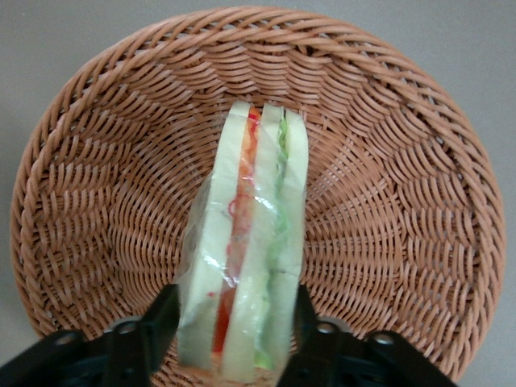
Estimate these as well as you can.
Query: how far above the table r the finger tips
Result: 7.7 cm
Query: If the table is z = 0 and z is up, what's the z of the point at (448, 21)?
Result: 0.0 cm
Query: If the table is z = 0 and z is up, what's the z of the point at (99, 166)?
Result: 2.4 cm
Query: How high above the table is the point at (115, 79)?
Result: 5.3 cm
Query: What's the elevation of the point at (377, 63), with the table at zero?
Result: 5.3 cm
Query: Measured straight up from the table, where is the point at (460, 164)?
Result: 5.2 cm
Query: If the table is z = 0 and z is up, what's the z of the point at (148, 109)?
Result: 2.5 cm
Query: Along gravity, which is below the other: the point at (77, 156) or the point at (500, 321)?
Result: The point at (500, 321)
